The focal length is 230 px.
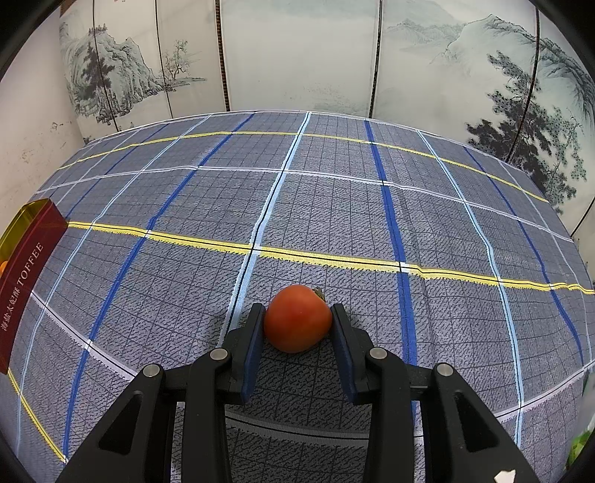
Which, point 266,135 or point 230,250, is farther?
point 266,135

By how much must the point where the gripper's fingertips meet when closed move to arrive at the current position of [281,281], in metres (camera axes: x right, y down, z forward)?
(-0.010, -0.018, 0.011)

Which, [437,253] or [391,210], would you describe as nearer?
[437,253]

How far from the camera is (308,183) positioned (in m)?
0.21

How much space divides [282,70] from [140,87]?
0.85 meters

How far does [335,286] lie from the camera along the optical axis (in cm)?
13.8

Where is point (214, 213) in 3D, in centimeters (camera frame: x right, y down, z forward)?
(-6.8, -3.3, 18.3)

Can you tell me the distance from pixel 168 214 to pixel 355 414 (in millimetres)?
209

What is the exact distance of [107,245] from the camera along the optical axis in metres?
0.16

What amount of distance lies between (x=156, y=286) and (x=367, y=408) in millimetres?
151

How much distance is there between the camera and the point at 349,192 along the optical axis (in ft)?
0.65

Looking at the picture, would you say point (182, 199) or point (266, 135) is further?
point (266, 135)

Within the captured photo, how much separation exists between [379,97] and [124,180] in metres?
0.69

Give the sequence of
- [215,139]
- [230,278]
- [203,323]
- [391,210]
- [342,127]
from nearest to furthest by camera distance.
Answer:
[203,323], [230,278], [391,210], [215,139], [342,127]

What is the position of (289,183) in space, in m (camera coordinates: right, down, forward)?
(-0.006, -0.065, 0.208)

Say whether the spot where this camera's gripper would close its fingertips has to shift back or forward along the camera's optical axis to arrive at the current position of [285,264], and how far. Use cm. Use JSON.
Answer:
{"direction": "forward", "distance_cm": 2.0}

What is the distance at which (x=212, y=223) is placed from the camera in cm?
17.5

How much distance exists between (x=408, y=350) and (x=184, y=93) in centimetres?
110.9

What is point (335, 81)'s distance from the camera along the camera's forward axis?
546 millimetres

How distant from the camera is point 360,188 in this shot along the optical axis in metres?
0.20

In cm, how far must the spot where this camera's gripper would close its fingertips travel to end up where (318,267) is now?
3.5

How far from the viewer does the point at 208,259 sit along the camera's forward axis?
152mm

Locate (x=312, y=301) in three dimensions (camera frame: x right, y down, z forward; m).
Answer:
(0.008, 0.022, 0.102)

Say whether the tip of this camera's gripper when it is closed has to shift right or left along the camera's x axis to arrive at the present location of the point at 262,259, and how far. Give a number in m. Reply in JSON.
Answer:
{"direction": "left", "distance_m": 0.023}

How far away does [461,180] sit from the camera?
230mm

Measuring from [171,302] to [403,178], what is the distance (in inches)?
9.60

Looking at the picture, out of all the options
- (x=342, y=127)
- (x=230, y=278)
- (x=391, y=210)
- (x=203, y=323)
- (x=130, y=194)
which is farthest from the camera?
(x=342, y=127)
